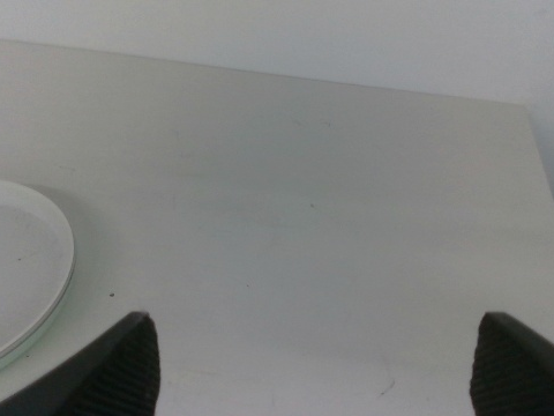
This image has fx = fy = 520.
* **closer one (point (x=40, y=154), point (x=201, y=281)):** point (x=201, y=281)
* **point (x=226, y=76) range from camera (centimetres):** 61.2
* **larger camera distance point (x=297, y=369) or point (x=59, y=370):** point (x=297, y=369)
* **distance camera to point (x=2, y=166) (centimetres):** 49.0
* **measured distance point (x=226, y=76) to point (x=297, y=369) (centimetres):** 36.9
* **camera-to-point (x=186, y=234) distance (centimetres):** 44.4
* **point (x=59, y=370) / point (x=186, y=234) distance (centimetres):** 35.8
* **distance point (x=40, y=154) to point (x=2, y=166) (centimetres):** 3.4
